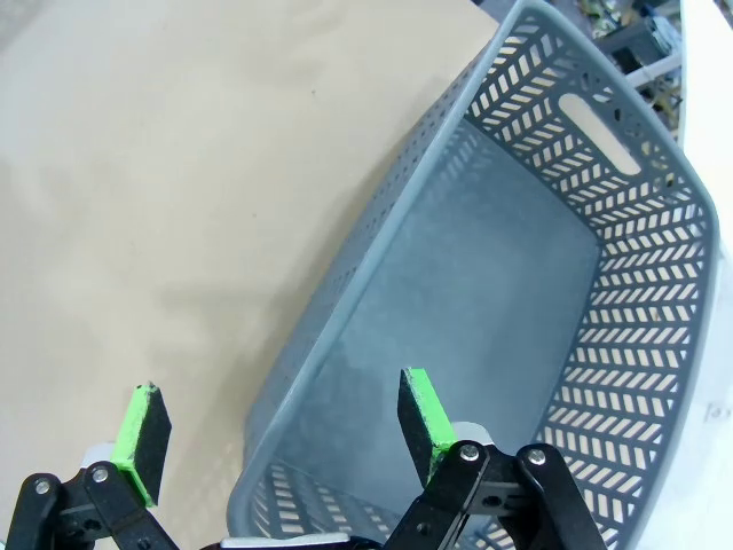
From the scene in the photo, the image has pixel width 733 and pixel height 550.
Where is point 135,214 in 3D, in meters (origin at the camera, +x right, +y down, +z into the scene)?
(-0.137, -0.041, 0.221)

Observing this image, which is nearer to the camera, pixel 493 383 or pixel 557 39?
pixel 557 39

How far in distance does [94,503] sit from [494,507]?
9.6cm

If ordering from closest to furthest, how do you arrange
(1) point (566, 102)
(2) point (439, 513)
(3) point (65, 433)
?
(2) point (439, 513) → (3) point (65, 433) → (1) point (566, 102)

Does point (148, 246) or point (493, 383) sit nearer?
point (148, 246)

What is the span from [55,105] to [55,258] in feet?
0.348

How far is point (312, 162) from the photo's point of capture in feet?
0.852

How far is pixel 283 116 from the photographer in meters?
0.256

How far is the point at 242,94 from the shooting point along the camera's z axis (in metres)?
0.249

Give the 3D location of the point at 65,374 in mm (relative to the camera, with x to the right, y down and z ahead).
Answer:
(-177, 53, 198)

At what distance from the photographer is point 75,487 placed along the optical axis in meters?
0.078

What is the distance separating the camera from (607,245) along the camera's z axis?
0.326 metres

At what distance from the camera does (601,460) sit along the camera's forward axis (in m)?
0.228

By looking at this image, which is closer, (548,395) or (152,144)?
(152,144)

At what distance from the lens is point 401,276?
0.877 ft

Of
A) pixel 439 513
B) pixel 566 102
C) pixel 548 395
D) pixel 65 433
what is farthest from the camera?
pixel 548 395

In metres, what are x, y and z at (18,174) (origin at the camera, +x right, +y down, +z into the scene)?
(-0.223, -0.070, 0.195)

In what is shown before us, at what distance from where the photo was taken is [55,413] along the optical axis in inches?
7.59

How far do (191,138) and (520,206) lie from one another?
0.796 feet

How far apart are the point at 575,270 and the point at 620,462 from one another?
16.5 cm

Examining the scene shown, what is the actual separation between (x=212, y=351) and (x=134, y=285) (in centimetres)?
6.0

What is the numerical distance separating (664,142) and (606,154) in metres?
0.053

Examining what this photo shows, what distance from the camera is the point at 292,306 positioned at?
24.8cm
